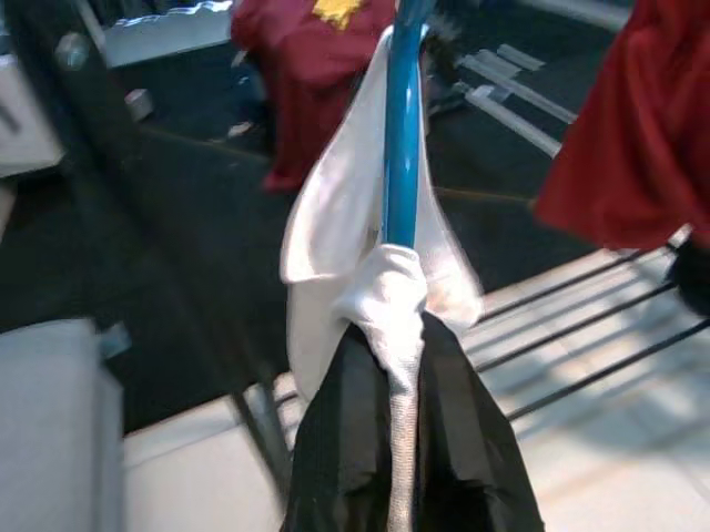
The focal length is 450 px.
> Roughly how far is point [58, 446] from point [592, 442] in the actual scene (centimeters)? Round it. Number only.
90
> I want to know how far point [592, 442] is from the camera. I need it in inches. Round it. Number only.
34
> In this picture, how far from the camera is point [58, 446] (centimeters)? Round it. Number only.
59
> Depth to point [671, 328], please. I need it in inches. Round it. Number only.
40
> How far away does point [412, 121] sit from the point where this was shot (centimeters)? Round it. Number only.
11
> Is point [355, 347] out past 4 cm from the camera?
yes
